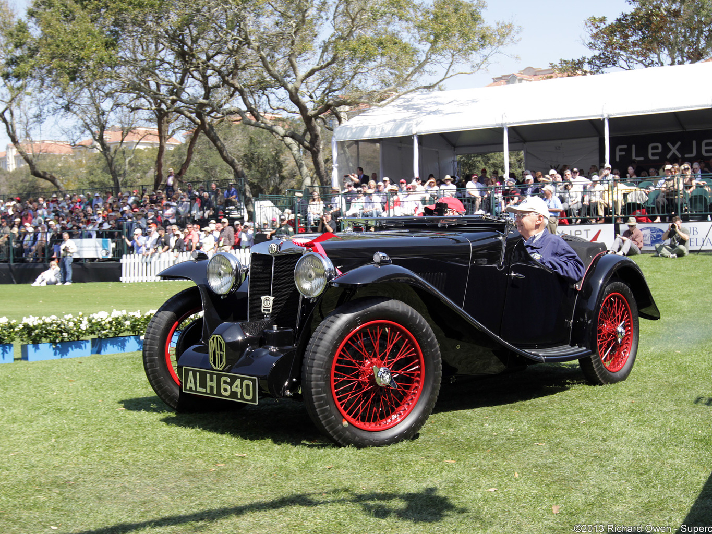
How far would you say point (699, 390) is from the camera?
5.31 metres

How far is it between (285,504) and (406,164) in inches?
862

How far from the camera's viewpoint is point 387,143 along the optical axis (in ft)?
77.4

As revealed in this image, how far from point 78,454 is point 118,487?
2.32 ft

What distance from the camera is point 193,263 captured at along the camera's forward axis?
5.29 metres

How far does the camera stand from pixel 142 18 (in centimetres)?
2403

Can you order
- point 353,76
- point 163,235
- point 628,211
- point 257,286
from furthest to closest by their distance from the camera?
point 353,76 → point 163,235 → point 628,211 → point 257,286

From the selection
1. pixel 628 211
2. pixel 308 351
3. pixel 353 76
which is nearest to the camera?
pixel 308 351

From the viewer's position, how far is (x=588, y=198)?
52.8ft

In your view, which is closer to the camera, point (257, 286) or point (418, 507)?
point (418, 507)

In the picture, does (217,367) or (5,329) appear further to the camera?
(5,329)

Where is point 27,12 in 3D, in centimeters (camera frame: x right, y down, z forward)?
(-1312, -1017, 2859)

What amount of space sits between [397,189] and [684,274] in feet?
24.5

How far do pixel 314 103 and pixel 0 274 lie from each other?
1259cm

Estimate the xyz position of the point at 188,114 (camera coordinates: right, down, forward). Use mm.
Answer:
(-7032, -6407, 30111)

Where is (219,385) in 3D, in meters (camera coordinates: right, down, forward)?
(-0.83, 0.72, 4.35)

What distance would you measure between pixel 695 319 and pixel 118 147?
38.3 meters

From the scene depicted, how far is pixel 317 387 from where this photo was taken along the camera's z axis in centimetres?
398

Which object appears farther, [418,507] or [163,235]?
[163,235]

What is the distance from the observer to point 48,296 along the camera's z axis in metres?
16.4

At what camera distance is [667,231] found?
1503 cm

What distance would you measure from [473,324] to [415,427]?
0.79m

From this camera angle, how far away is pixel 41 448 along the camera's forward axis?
4.26 m
